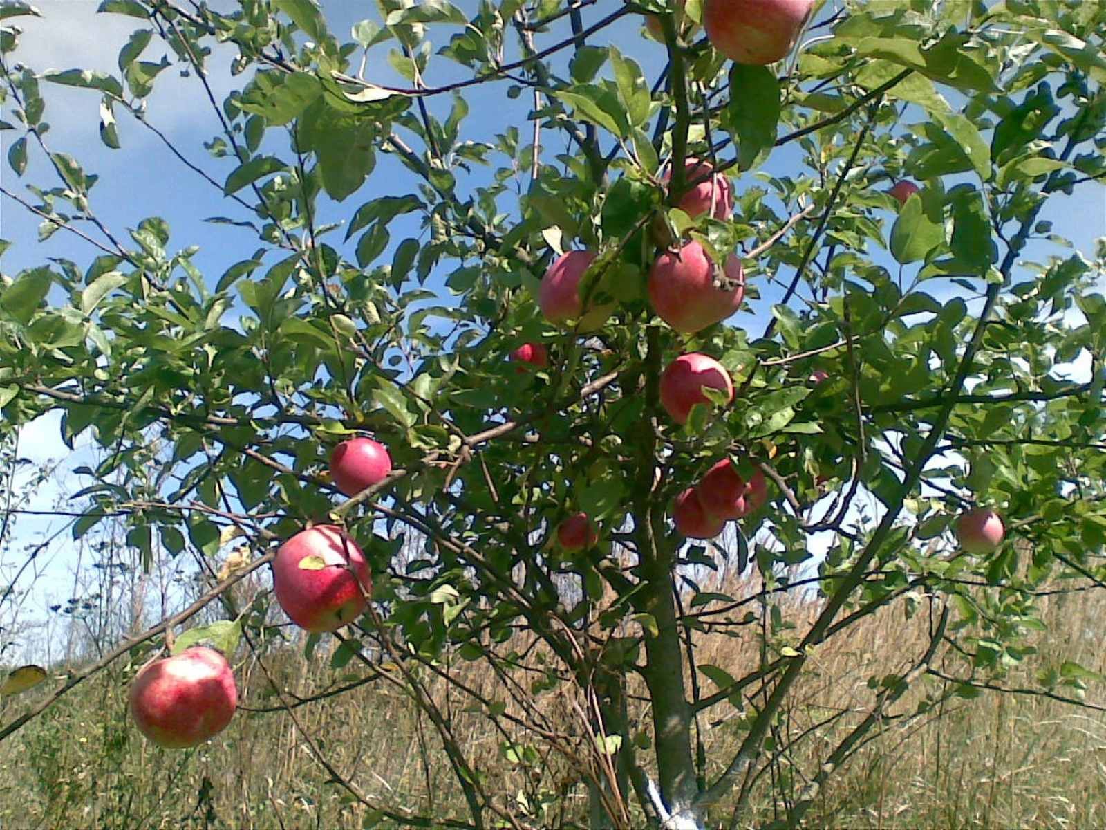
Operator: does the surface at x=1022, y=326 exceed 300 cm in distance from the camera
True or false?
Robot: False.
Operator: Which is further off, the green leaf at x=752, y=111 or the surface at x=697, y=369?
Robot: That would be the surface at x=697, y=369.
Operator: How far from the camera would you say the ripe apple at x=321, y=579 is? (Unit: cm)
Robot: 99.5 cm or so.
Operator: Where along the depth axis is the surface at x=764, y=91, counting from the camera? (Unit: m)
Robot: Estimated at 0.893 m.
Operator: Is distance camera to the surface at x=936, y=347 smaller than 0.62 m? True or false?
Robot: False.
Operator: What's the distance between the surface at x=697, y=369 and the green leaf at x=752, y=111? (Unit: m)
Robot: It comes to 0.250 m.
